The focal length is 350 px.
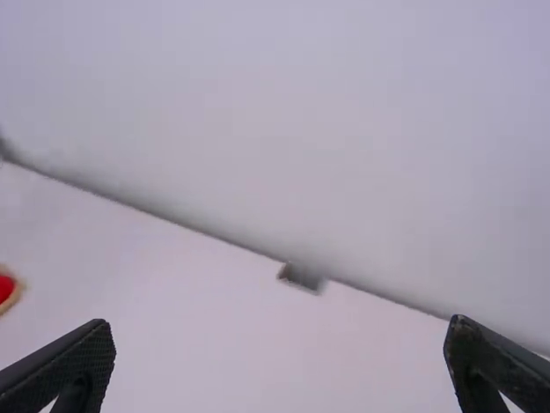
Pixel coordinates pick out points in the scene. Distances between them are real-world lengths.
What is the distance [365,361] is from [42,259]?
19.97 inches

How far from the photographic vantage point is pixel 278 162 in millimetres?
416

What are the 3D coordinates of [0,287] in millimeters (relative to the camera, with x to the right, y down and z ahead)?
(-384, 113, 477)

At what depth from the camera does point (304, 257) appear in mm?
505

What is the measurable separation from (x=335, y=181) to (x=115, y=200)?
0.483 m

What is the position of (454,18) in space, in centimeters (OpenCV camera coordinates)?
(12.9, -13.4, 24.6)

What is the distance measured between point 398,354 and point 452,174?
0.699 feet

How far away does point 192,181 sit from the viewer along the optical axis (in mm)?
525

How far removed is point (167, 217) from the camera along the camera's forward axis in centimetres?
62.7

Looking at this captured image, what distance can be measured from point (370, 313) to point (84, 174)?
0.593 meters

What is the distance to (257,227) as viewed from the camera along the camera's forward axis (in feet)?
1.691

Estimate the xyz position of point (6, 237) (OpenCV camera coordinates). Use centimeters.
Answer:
(-46.4, 5.3, 59.0)

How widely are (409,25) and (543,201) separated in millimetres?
187

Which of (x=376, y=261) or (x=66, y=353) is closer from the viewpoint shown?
(x=66, y=353)

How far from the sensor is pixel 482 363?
7.7 cm

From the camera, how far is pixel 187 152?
0.488 m

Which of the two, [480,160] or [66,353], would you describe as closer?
[66,353]

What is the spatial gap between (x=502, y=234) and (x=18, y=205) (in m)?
0.783

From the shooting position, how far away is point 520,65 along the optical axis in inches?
9.55

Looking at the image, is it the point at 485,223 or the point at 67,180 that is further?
the point at 67,180

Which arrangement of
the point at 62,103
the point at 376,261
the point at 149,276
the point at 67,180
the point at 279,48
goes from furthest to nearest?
1. the point at 67,180
2. the point at 62,103
3. the point at 149,276
4. the point at 376,261
5. the point at 279,48

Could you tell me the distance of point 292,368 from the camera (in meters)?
0.389

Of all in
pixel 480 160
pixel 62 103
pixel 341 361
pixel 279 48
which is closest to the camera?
pixel 480 160
